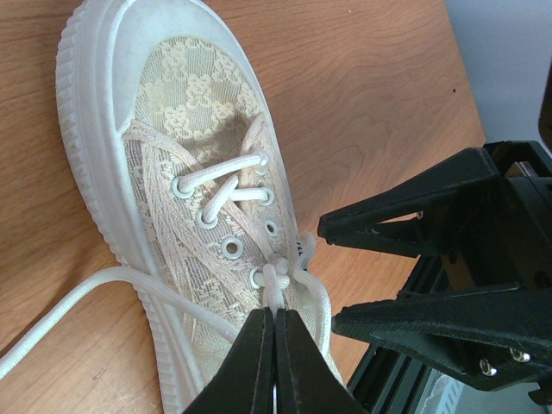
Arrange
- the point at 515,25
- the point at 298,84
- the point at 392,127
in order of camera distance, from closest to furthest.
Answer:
the point at 298,84
the point at 392,127
the point at 515,25

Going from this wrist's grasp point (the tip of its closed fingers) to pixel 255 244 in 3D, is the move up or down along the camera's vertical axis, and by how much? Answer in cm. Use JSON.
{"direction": "up", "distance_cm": 1.9}

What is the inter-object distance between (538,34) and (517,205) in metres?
0.536

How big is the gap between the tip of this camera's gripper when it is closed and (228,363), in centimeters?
3.3

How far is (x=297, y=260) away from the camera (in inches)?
6.14

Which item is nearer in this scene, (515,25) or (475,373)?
(475,373)

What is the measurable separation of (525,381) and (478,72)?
57.6 cm

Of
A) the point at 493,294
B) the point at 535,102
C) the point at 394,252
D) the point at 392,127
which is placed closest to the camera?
the point at 493,294

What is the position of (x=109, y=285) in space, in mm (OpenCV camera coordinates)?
(-76, 36, 157)

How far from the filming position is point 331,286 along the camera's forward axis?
10.22 inches

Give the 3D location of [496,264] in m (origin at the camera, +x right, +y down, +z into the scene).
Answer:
(0.101, 0.025, 0.151)

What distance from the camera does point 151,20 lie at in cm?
13.0

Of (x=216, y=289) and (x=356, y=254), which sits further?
(x=356, y=254)

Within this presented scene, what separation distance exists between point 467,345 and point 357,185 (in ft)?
0.570

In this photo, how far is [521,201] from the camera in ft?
0.426

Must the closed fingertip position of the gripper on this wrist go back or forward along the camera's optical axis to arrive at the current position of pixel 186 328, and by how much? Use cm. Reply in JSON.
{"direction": "forward", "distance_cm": 4.0}

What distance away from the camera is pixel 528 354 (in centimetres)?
11.6

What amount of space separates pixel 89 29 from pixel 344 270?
22.8cm

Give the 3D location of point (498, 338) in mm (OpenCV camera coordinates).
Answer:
(74, 42, 109)

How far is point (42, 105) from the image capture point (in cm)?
14.6

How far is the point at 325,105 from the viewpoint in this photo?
0.281 meters

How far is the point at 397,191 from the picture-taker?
149mm

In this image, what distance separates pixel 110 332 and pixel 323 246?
0.156 meters

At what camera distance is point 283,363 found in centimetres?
6.7

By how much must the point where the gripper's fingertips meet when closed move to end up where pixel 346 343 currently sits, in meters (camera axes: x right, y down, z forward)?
(0.057, 0.071, 0.168)

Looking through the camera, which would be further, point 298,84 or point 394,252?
point 298,84

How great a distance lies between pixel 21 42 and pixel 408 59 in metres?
0.383
